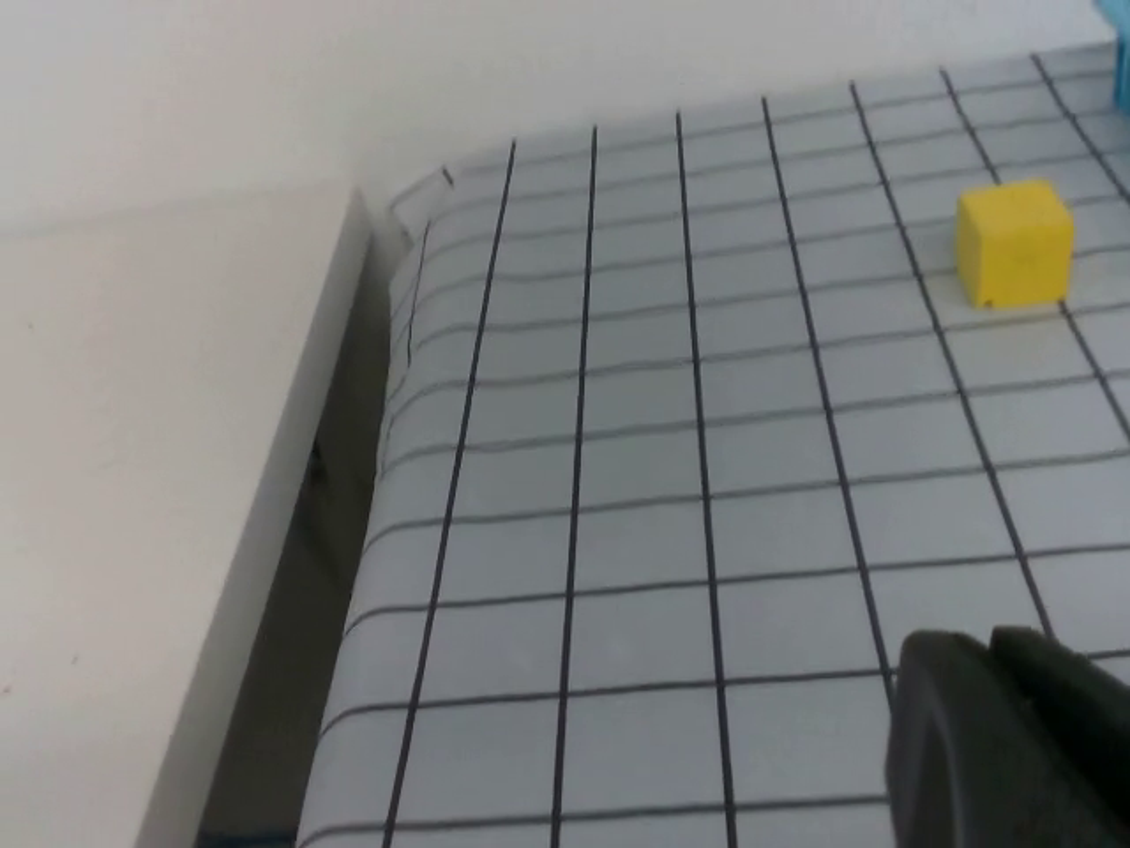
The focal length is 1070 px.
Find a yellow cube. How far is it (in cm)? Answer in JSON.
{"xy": [1016, 241], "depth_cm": 44.1}
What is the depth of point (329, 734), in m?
0.36
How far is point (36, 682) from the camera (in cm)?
40.2
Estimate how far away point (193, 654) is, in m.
0.40
